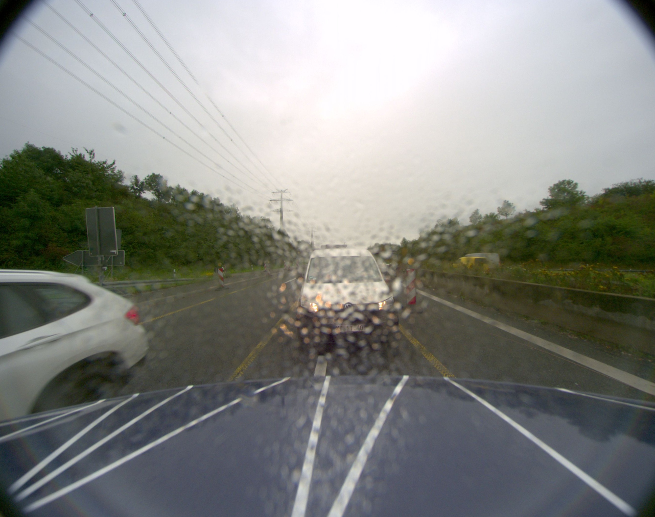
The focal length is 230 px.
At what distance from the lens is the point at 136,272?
25.0 meters

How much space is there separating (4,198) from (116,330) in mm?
39760

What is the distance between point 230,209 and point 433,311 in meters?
71.7

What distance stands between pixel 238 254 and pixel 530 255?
5448 centimetres

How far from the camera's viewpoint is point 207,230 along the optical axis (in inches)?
1614

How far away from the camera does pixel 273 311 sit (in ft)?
24.5

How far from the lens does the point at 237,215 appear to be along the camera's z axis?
70616mm

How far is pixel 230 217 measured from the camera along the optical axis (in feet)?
206

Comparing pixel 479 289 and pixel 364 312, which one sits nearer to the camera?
pixel 364 312

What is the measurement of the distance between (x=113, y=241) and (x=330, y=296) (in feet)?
34.5

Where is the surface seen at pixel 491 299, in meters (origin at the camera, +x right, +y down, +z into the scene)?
(4.84, 1.13, 6.86)

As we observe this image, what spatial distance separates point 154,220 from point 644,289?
123 feet

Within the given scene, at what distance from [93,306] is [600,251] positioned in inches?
2238

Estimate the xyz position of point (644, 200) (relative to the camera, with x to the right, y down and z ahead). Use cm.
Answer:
(5915, -1144, 4317)

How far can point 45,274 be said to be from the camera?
2038 centimetres

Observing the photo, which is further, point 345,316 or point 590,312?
point 590,312

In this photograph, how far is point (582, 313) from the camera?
427cm

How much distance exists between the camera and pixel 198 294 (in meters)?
11.7

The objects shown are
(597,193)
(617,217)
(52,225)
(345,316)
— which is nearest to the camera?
(345,316)

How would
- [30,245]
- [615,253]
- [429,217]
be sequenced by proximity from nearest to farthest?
[429,217]
[30,245]
[615,253]

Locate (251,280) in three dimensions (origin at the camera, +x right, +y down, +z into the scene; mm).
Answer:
(-6540, 1619, 19344)

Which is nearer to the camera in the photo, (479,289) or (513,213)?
(479,289)

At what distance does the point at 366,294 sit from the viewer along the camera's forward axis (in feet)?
13.4
